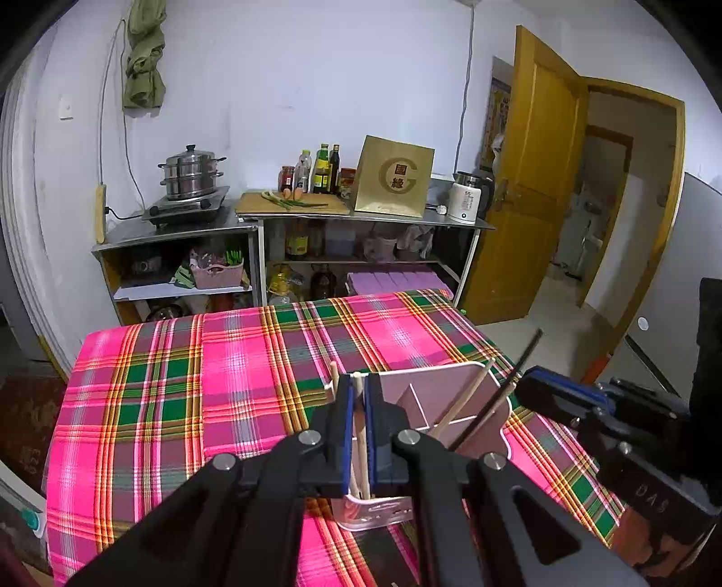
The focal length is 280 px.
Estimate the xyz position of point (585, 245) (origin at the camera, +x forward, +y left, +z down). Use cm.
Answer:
(289.4, -326.2, -92.9)

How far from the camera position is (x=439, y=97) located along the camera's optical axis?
1.18m

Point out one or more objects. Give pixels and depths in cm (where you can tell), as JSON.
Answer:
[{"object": "pink holder", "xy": [451, 388], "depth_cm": 24.9}, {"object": "wooden chopstick", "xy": [361, 433]}]

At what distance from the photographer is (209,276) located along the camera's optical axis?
98.7cm

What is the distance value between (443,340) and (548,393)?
1.250 ft

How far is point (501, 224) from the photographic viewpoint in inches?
51.85

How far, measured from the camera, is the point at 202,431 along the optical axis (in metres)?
0.28

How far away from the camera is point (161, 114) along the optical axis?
846mm

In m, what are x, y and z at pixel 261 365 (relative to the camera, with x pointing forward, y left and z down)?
(0.388, 0.141, 0.081)

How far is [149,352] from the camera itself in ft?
1.18

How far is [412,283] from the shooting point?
1452mm

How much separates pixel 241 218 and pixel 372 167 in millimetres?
534

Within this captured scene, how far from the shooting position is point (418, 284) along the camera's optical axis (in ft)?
4.81

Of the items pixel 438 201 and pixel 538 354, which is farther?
pixel 538 354

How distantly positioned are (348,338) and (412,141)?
52.82 inches

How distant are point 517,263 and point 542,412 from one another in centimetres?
174.4

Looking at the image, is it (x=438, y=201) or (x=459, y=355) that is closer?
(x=459, y=355)

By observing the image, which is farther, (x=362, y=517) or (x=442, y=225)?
(x=442, y=225)
